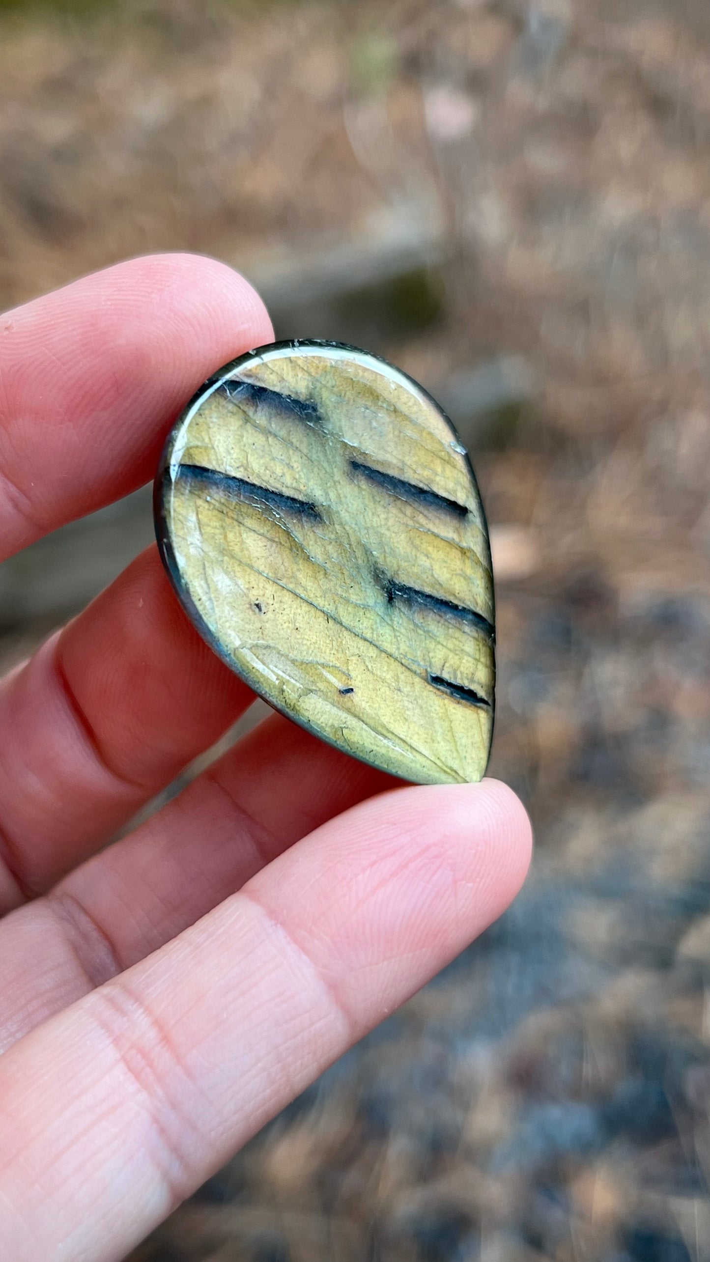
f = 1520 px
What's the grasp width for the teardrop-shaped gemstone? 0.026 meters
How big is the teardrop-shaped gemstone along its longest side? 0.039 meters
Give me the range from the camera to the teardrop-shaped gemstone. 0.127 meters
